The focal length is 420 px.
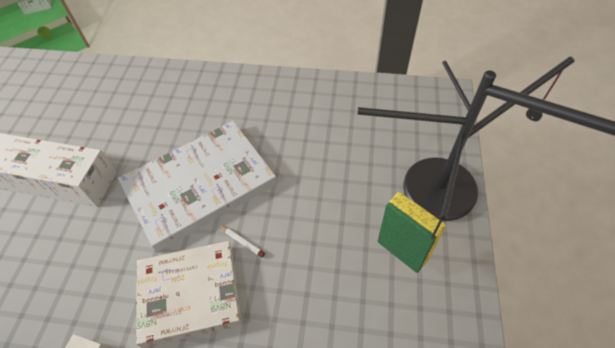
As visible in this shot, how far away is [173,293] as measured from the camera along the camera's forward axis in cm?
57.7

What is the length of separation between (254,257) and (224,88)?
1.211 feet

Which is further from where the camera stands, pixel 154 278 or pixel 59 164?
pixel 59 164

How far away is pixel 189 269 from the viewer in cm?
59.6

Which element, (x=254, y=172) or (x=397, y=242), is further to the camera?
(x=254, y=172)

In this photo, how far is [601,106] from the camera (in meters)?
1.937

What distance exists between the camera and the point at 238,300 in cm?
58.8

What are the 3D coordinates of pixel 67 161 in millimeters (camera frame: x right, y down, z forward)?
(-379, -20, 660)

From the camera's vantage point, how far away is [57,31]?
7.670ft

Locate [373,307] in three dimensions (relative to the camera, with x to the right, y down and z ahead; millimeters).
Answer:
(92, 187, 583)

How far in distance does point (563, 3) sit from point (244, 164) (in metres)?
2.483

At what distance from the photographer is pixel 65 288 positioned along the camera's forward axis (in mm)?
611

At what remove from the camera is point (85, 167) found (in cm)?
65.3

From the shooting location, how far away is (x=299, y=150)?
741mm

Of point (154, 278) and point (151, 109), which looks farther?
point (151, 109)

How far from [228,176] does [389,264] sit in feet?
0.950

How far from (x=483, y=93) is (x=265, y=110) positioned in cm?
41.8
